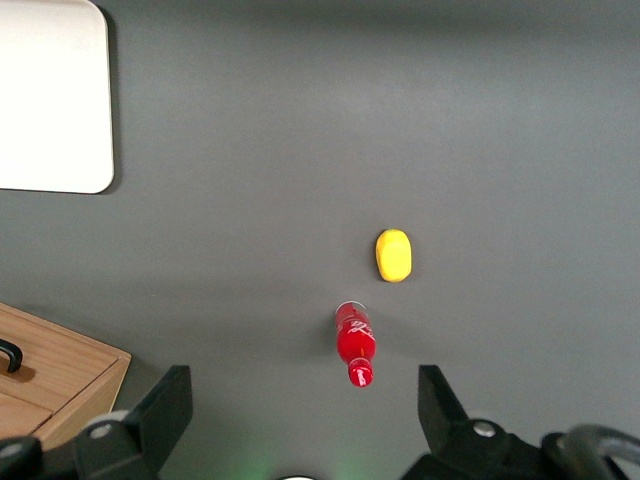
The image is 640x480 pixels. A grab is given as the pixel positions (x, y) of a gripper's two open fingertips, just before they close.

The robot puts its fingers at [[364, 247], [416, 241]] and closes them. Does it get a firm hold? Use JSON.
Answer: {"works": true}

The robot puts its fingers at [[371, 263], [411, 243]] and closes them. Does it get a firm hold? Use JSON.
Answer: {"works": true}

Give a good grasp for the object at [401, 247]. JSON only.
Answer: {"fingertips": [[368, 254], [414, 252]]}

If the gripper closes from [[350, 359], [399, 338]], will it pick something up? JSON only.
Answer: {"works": false, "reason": "finger_hits_object"}

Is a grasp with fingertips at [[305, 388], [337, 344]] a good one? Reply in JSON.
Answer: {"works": false, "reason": "misses"}

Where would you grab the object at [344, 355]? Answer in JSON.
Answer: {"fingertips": [[329, 372], [385, 350]]}

